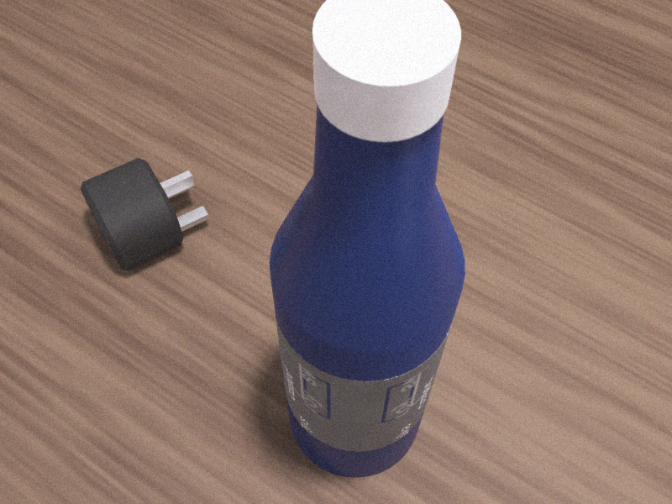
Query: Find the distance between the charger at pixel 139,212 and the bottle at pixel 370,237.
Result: Going straight from the charger at pixel 139,212 to the bottle at pixel 370,237 covers 197 millimetres.
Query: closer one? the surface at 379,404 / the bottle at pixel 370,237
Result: Between the surface at 379,404 and the bottle at pixel 370,237, the one more in the foreground is the bottle at pixel 370,237.
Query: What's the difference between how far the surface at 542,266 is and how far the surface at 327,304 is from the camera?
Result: The range offset of the surface at 542,266 beyond the surface at 327,304 is 182 millimetres.
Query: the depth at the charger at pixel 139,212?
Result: The picture puts the charger at pixel 139,212 at a depth of 362 millimetres.
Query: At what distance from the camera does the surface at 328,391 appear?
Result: In camera coordinates, the surface at 328,391 has a depth of 253 millimetres.
